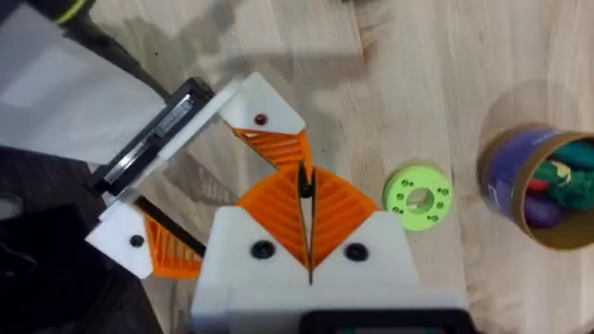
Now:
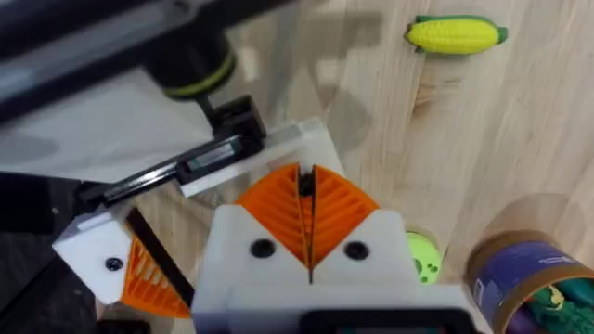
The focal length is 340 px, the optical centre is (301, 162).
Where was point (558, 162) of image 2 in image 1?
[519, 50]
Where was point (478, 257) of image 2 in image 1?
[483, 166]
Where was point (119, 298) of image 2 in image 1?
[152, 270]
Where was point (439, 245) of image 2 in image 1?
[442, 168]
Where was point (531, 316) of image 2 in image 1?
[553, 203]
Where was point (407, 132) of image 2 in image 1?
[367, 75]
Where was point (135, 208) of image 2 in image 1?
[140, 195]
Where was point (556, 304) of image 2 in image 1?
[564, 177]
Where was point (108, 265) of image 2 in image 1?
[132, 243]
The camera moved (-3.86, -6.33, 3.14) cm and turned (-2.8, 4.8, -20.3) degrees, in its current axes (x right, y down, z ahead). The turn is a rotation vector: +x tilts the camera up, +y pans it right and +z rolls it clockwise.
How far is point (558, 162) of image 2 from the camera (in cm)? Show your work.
Same point in image 1: (519, 50)
Lens distortion: small
With the camera's turn undone = (519, 50) rotated by (2.8, -4.8, 20.3) degrees = (510, 113)
Parallax in y = 113 - 162 = -49 px
Pixels from centre = 113 - 162 = -49 px
Depth = (focal length × move down - pixels from centre × move ahead) / parallax = (340 × (-6.33) - (-49) × 3.14) / (-49) = (-2152.2 - (-153.86)) / (-49) = -1998.34 / (-49) = 40.8 cm
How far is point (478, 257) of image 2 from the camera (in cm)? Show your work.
Same point in image 1: (483, 166)
Lens distortion: small
With the camera's turn undone = (483, 166) rotated by (2.8, -4.8, 20.3) degrees = (439, 205)
Parallax in y = 205 - 257 = -52 px
Pixels from centre = 205 - 162 = 43 px
Depth = (focal length × move down - pixels from centre × move ahead) / parallax = (340 × (-6.33) - 43 × 3.14) / (-52) = (-2152.2 - 135.02) / (-52) = -2287.22 / (-52) = 44.0 cm
